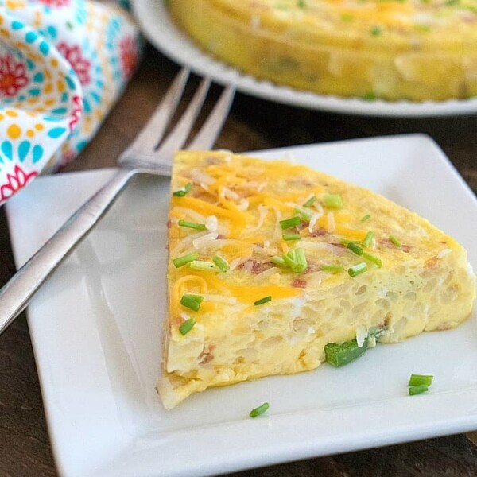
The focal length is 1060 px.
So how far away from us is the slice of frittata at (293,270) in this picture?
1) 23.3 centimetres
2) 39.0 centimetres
2
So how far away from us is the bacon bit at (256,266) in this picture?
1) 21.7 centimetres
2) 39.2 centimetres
2
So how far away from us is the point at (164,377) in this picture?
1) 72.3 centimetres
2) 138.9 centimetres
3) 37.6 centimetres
3
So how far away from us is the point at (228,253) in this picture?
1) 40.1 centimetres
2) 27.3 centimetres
1
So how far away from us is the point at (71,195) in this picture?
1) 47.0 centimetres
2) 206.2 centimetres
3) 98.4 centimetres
1
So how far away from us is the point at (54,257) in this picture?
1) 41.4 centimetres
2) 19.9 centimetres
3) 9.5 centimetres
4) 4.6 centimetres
1
